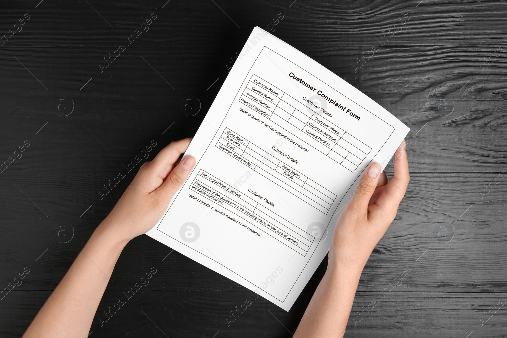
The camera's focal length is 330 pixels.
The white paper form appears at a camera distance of 42 centimetres.
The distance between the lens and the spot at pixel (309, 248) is 44 centimetres.
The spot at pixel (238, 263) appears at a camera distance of 44 centimetres.
